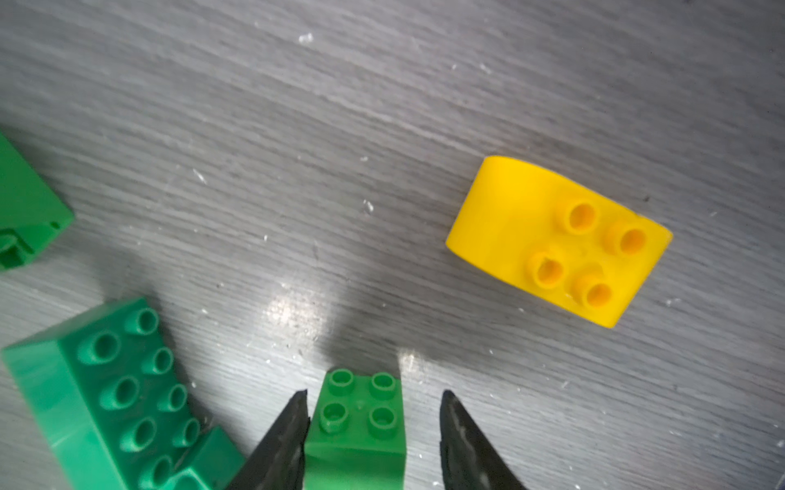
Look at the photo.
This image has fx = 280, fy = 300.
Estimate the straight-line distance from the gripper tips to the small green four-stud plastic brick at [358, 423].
11 millimetres
